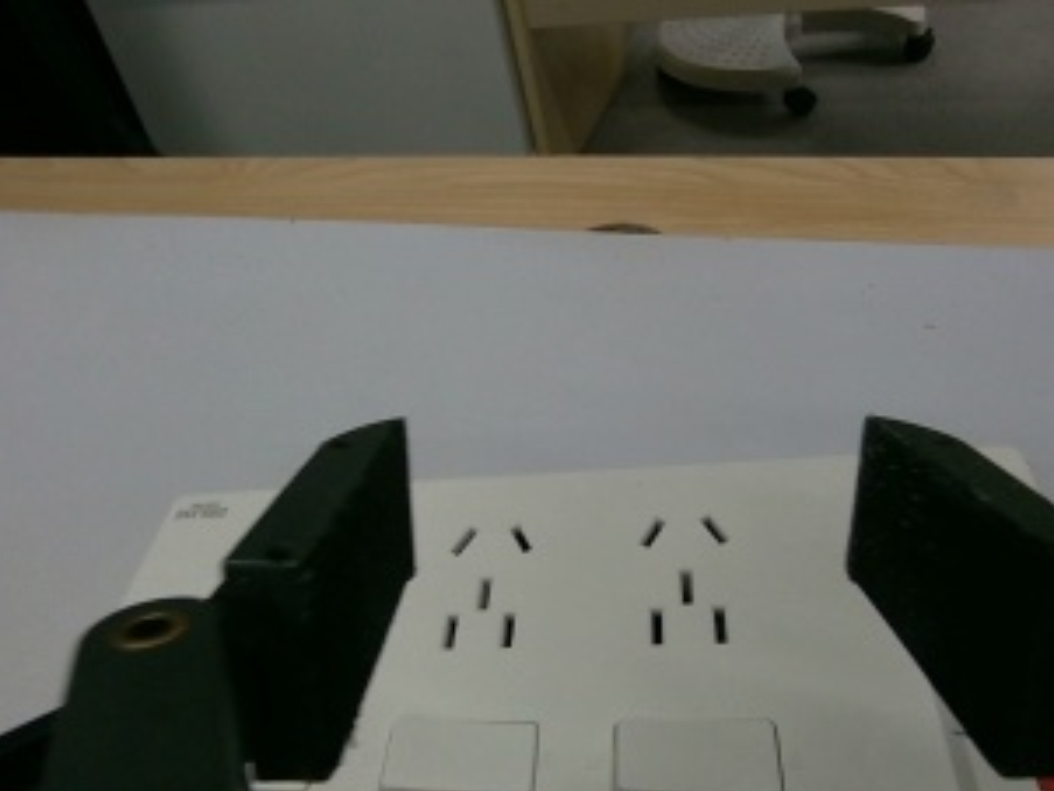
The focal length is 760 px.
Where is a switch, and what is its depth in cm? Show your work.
Position in the image: (684, 761)
Edges: (614, 759), (779, 759)
Size in the image = 779 - 614 = 165 px
Real size ≈ 2.9 cm
Depth = focal length * real size / size in the image = 760 * 2.9 / 165 = 13.4 cm
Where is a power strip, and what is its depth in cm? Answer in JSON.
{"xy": [646, 680], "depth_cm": 14.8}
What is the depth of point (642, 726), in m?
0.141
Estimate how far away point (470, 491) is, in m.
0.189
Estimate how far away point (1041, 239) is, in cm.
28.8
